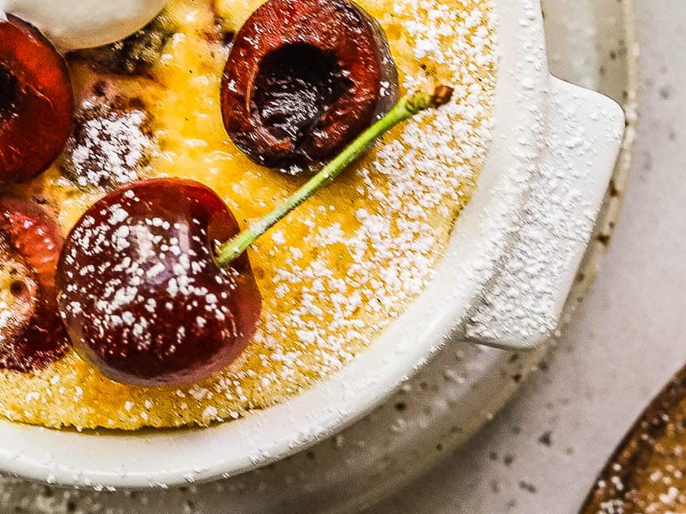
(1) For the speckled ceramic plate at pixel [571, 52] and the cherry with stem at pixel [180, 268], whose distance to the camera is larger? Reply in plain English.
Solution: Given the speckled ceramic plate at pixel [571, 52] and the cherry with stem at pixel [180, 268], the farther one from the lens is the speckled ceramic plate.
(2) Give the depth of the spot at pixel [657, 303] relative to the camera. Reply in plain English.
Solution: Looking through the camera, the spot at pixel [657, 303] is about 35.3 cm away.
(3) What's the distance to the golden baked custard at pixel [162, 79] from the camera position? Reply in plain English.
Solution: The estimated depth of the golden baked custard at pixel [162, 79] from the camera is 30.8 cm.
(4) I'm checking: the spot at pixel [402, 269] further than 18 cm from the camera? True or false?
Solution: true
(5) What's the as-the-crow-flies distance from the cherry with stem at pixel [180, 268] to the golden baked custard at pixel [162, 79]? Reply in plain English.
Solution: The golden baked custard at pixel [162, 79] lies at a distance from the cherry with stem at pixel [180, 268] of about 3.1 cm.
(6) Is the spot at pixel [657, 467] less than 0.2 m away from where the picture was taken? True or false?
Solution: false
